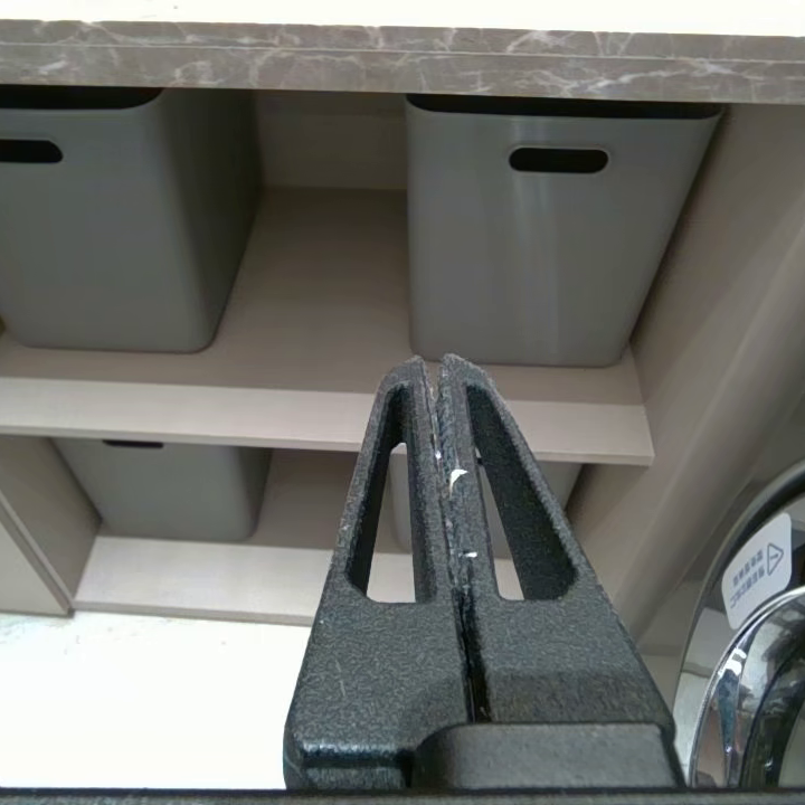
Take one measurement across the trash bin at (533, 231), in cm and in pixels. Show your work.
True size ≈ 22.9 cm
Edges: (409, 227), (670, 236)
Size in the image = √((670 - 409)² + (236 - 227)²) = 261 px
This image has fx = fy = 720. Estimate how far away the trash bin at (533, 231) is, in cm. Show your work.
Distance = focal length · true size / size in the image = 720 · 22.9 / 261 = 63.2 cm
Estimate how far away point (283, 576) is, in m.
1.068
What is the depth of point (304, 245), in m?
0.931
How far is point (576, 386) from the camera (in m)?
0.765
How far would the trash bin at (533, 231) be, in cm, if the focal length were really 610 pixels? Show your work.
Distance = focal length · true size / size in the image = 610 · 22.9 / 261 = 53.5 cm
